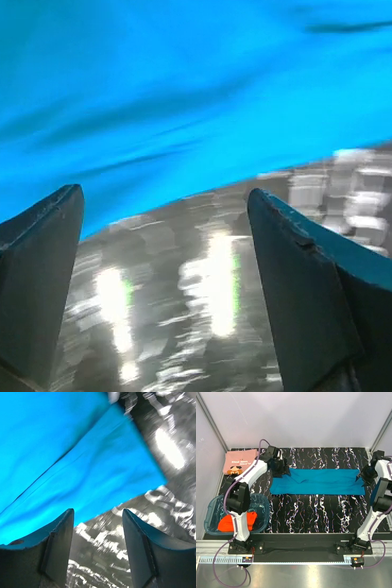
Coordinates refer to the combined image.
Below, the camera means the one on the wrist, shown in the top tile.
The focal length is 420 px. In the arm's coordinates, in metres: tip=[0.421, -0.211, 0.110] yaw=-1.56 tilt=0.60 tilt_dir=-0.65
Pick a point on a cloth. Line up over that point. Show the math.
Cloth: pixel (180, 44)
Where the gripper would land: (99, 114)
Gap right in the image ≈ 0.046 m
Gap up in the image ≈ 0.037 m
Image right, in the arm's axes = (cos(yaw), sin(yaw)) = (cos(-1.56), sin(-1.56)) = (0.011, -1.000)
Image up, in the arm's axes = (-sin(yaw), cos(yaw)) = (1.000, 0.011)
Move = gap right · image right + gap up · image up = 0.046 · (0.011, -1.000) + 0.037 · (1.000, 0.011) = (0.038, -0.046) m
Goal = tip + move = (0.421, -0.211) + (0.038, -0.046) = (0.459, -0.257) m
Length of the move = √(0.038² + (-0.046)²) = 0.060 m
Lined up before moving (within 0.02 m)? 0.060 ≥ 0.02, so no
